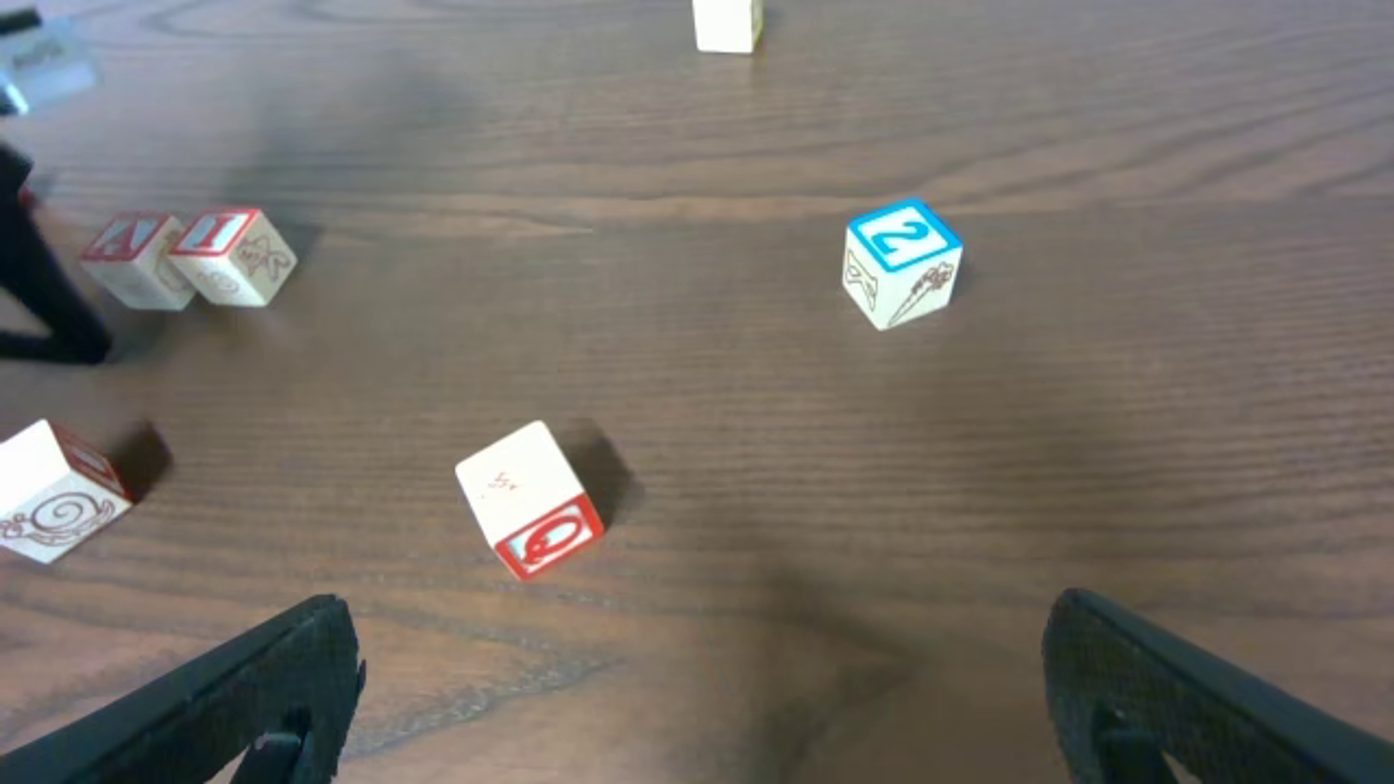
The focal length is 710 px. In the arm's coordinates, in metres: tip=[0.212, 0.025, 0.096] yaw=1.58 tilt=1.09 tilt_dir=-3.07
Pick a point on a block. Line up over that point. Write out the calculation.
Block: at (526, 493)
Spot straight below the gripper: (745, 780)
Error right in the picture: about -0.059 m
Error up in the picture: about 0.071 m
Picture right, in the arm's axes = (cos(yaw), sin(yaw)) = (cos(1.58), sin(1.58)) = (-0.009, 1.000)
Picture up, in the arm's axes = (-sin(yaw), cos(yaw)) = (-1.000, -0.009)
Move = error right * picture right + error up * picture up = -0.059 * (-0.009, 1.000) + 0.071 * (-1.000, -0.009) = (-0.070, -0.060) m
New position = tip + move = (0.212, 0.025) + (-0.070, -0.060) = (0.142, -0.035) m
Length of the move = sqrt((-0.070)^2 + (-0.060)^2) = 0.092 m
Lined up to begin with (within 0.02 m)? 0.092 >= 0.02, so no
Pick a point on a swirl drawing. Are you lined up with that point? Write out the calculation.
Swirl drawing: at (70, 515)
Spot straight below the gripper: (745, 780)
Error right in the picture: about -0.221 m
Error up in the picture: about 0.077 m
Picture right, in the arm's axes = (cos(yaw), sin(yaw)) = (cos(1.58), sin(1.58)) = (-0.009, 1.000)
Picture up, in the arm's axes = (-sin(yaw), cos(yaw)) = (-1.000, -0.009)
Move = error right * picture right + error up * picture up = -0.221 * (-0.009, 1.000) + 0.077 * (-1.000, -0.009) = (-0.075, -0.222) m
New position = tip + move = (0.212, 0.025) + (-0.075, -0.222) = (0.137, -0.197) m
Length of the move = sqrt((-0.075)^2 + (-0.222)^2) = 0.234 m
Lined up (within 0.02 m)? 0.234 >= 0.02, so no
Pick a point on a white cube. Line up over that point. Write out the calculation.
White cube: at (902, 253)
Spot straight below the gripper: (745, 780)
Error right in the picture: about 0.061 m
Error up in the picture: about 0.151 m
Picture right, in the arm's axes = (cos(yaw), sin(yaw)) = (cos(1.58), sin(1.58)) = (-0.009, 1.000)
Picture up, in the arm's axes = (-sin(yaw), cos(yaw)) = (-1.000, -0.009)
Move = error right * picture right + error up * picture up = 0.061 * (-0.009, 1.000) + 0.151 * (-1.000, -0.009) = (-0.152, 0.060) m
New position = tip + move = (0.212, 0.025) + (-0.152, 0.060) = (0.060, 0.085) m
Length of the move = sqrt((-0.152)^2 + 0.060^2) = 0.163 m
Lined up to begin with (within 0.02 m)? 0.163 >= 0.02, so no
